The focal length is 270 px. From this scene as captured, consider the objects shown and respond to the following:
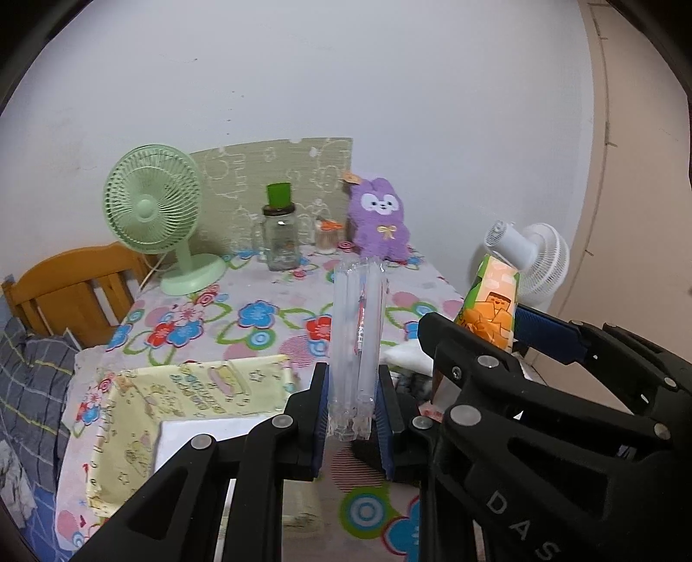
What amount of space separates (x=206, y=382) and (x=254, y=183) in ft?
1.73

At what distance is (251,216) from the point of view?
632 millimetres

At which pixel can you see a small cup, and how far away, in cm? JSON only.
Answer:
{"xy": [327, 236], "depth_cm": 62.2}

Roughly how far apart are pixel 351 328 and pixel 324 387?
0.03m

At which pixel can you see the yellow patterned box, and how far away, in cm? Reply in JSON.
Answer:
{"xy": [190, 389], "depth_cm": 22.9}

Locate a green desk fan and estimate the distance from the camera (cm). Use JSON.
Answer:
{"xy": [160, 216], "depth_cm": 36.6}

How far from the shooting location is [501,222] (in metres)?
0.67

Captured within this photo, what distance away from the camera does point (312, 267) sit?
59.2 cm

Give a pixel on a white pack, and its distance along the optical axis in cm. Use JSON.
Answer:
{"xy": [189, 429], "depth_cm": 24.7}

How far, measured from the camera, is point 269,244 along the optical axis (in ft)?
1.78

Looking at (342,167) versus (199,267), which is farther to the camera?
(342,167)

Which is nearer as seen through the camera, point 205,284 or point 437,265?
point 205,284

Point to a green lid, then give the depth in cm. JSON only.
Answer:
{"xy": [279, 195], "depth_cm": 50.1}

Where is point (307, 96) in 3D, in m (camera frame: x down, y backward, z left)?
(-0.490, -0.488, 0.098)

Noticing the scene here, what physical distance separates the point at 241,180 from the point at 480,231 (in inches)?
29.90

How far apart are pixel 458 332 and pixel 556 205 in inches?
46.94

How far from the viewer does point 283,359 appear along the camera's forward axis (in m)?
0.24

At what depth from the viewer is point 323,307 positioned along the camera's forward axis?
0.47 m

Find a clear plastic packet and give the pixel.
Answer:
(357,342)

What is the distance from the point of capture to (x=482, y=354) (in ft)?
0.27

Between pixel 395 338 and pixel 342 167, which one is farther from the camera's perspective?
pixel 342 167

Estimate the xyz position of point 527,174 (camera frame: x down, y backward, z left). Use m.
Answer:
(-0.464, -0.718, -0.648)

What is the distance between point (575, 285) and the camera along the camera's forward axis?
910 mm
